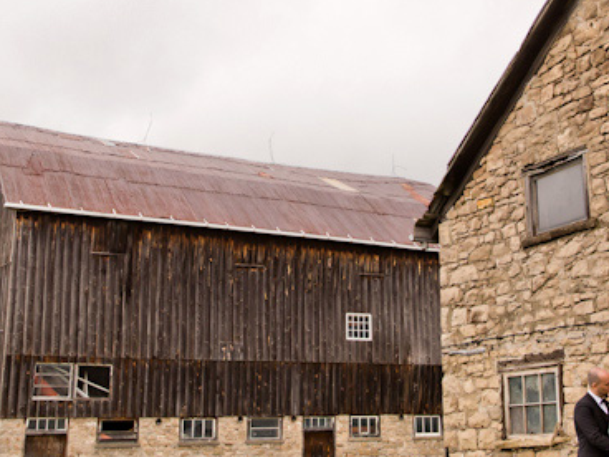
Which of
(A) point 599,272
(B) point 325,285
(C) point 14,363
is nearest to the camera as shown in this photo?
(A) point 599,272

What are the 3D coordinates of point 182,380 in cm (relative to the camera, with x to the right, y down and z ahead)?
(-350, 431, 2766)

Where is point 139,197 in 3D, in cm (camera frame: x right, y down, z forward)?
(-495, -93, 2842)

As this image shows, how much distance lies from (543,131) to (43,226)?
16774mm

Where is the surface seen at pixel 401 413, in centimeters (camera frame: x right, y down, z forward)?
(300, 573, 3066)

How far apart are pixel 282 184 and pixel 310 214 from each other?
2.32 meters

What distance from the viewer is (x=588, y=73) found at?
1312cm

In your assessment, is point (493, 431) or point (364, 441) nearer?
point (493, 431)

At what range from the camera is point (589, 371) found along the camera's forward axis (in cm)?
1147

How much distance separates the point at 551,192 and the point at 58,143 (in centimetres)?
2102

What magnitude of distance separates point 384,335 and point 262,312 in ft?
14.1

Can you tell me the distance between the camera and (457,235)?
15220 millimetres

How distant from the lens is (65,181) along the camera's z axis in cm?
2790

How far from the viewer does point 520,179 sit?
1405 cm

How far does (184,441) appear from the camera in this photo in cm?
2734

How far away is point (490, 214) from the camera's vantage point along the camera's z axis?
14586 mm

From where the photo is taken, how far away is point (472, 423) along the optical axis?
1434cm

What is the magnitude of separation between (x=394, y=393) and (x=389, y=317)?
2.36m

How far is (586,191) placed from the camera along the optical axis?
1291 cm

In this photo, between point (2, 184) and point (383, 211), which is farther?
point (383, 211)

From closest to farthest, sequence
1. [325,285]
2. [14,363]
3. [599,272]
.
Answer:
[599,272] < [14,363] < [325,285]

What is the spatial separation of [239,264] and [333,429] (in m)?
5.76

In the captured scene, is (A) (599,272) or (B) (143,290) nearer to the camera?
(A) (599,272)
